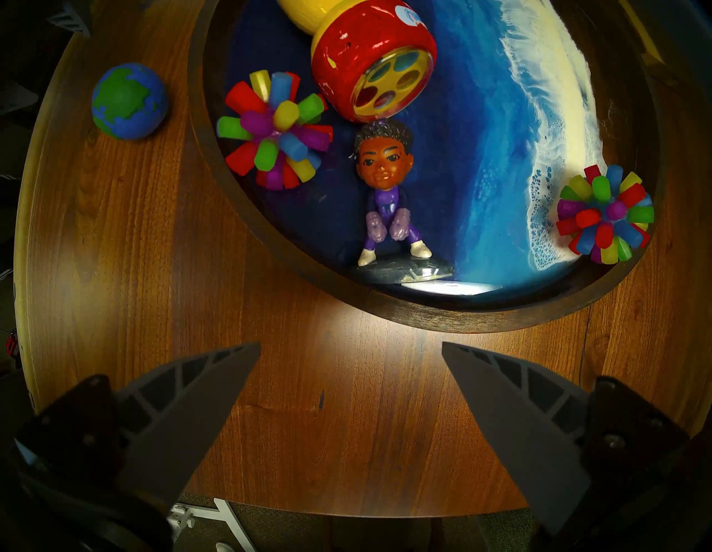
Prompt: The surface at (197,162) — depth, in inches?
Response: It's 8.5 in away.

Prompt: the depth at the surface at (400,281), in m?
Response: Around 0.179 m.

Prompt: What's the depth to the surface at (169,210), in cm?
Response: Maybe 22.0 cm.

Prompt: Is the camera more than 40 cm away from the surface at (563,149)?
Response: nope

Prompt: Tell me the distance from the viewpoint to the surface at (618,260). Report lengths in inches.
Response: Approximately 6.6 in.

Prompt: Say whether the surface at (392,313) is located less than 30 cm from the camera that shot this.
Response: yep

